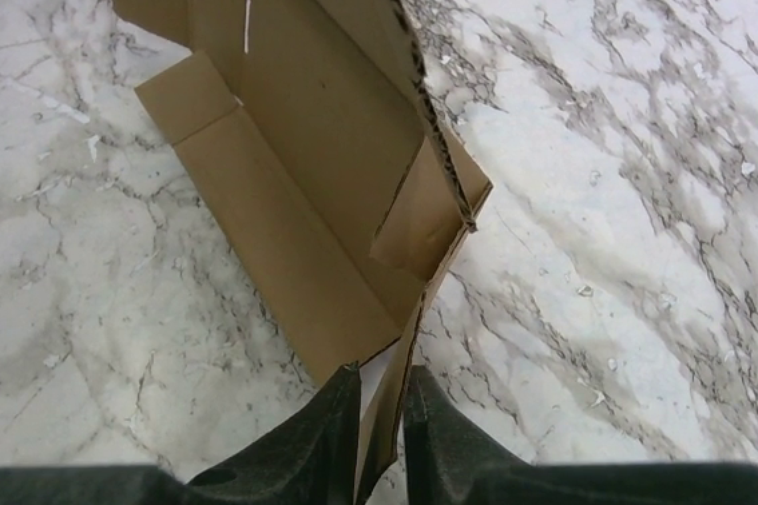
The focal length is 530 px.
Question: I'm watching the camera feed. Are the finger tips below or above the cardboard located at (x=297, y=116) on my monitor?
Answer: In the photo, the finger tips are below the cardboard located at (x=297, y=116).

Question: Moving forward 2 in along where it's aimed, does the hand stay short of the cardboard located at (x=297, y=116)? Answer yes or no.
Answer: Yes.

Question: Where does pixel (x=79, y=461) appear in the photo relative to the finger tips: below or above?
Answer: Pixel (x=79, y=461) appears below the finger tips in the photo.

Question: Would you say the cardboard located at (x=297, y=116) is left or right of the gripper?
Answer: I'd say left.

